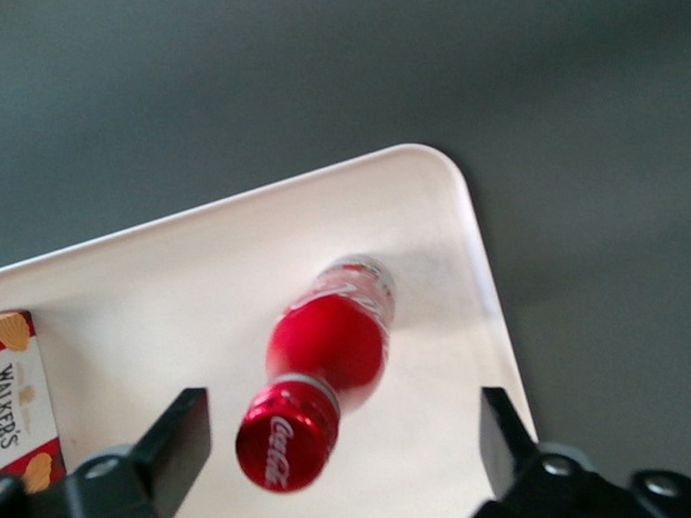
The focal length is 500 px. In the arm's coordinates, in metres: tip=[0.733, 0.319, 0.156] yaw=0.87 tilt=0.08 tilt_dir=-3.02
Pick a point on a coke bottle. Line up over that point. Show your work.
Coke bottle: pixel (321, 369)
Spot straight below the gripper: (338, 399)
Gap right in the picture ≈ -0.008 m
Gap up in the picture ≈ 0.005 m
Picture right, in the arm's axes = (cos(yaw), sin(yaw)) = (cos(0.87), sin(0.87)) = (0.645, 0.764)
Picture up, in the arm's axes = (-sin(yaw), cos(yaw)) = (-0.764, 0.645)
Move = gap right · picture right + gap up · picture up = -0.008 · (0.645, 0.764) + 0.005 · (-0.764, 0.645) = (-0.009, -0.003) m
New position = tip + move = (0.733, 0.319) + (-0.009, -0.003) = (0.724, 0.316) m
Distance to move = √((-0.009)² + (-0.003)²) = 0.009 m
Lined up already (within 0.02 m)? 0.009 < 0.02, so yes
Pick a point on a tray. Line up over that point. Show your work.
Tray: pixel (185, 294)
Spot straight below the gripper: (338, 399)
Gap right in the picture ≈ -0.123 m
Gap up in the picture ≈ 0.001 m
Picture right, in the arm's axes = (cos(yaw), sin(yaw)) = (cos(0.87), sin(0.87)) = (0.645, 0.764)
Picture up, in the arm's axes = (-sin(yaw), cos(yaw)) = (-0.764, 0.645)
Move = gap right · picture right + gap up · picture up = -0.123 · (0.645, 0.764) + 0.001 · (-0.764, 0.645) = (-0.080, -0.093) m
New position = tip + move = (0.733, 0.319) + (-0.080, -0.093) = (0.653, 0.226) m
Distance to move = √((-0.080)² + (-0.093)²) = 0.123 m
Lined up already (within 0.02 m)? 0.123 ≥ 0.02, so no
